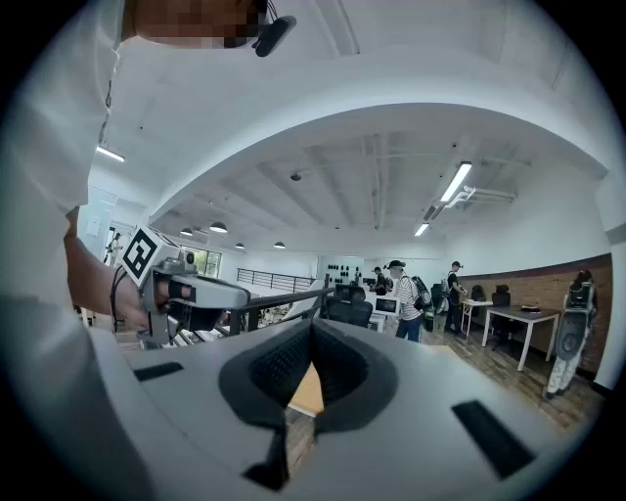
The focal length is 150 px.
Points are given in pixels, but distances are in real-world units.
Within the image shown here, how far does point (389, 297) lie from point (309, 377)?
1.60 metres

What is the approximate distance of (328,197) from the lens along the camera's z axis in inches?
173.22

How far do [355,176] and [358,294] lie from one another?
2.93m

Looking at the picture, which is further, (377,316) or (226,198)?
(226,198)

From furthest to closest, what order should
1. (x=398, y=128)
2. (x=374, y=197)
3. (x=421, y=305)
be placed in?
(x=374, y=197) → (x=421, y=305) → (x=398, y=128)

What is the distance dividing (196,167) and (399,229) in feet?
22.36

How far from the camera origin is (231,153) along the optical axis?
1.12m

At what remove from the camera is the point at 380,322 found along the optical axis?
5.537ft

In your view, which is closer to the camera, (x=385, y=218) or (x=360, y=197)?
(x=360, y=197)

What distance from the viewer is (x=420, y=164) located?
7.613 feet

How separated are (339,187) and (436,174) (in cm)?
237.1

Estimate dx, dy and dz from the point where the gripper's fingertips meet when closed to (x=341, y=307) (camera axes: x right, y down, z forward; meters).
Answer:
(0.321, 0.575, 1.386)

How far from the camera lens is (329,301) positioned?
62.06 inches

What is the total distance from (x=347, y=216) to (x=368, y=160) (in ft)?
9.83

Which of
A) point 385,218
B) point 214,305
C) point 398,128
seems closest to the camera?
point 214,305

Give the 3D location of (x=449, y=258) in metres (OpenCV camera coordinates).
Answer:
(5.246, 0.386, 4.441)

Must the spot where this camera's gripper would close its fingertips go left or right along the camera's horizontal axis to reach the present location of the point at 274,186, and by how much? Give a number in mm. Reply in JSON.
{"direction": "left", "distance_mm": 1092}

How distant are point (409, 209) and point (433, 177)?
5.688ft

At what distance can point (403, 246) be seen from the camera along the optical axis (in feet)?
18.46

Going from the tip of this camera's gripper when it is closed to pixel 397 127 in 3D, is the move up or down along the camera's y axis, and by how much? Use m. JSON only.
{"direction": "up", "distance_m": 0.830}

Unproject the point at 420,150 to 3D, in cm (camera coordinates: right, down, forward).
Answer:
(192.4, -176.1, 199.4)

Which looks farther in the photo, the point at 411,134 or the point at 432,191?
the point at 432,191

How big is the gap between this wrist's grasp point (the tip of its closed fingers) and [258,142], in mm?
1298

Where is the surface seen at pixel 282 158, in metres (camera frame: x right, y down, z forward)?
(-0.666, -2.011, 2.939)

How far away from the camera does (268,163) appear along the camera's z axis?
312.9 centimetres

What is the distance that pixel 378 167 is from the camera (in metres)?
2.65

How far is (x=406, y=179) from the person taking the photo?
2867 mm
